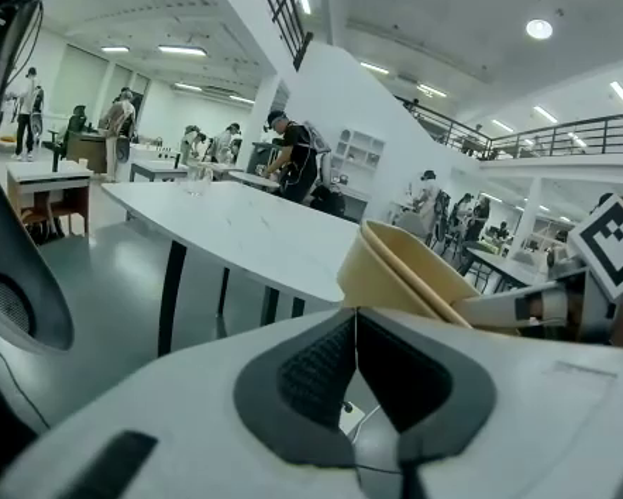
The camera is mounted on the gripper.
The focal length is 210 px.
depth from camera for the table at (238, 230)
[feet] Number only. 1.7
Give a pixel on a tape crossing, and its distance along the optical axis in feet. no tape crossing in this image
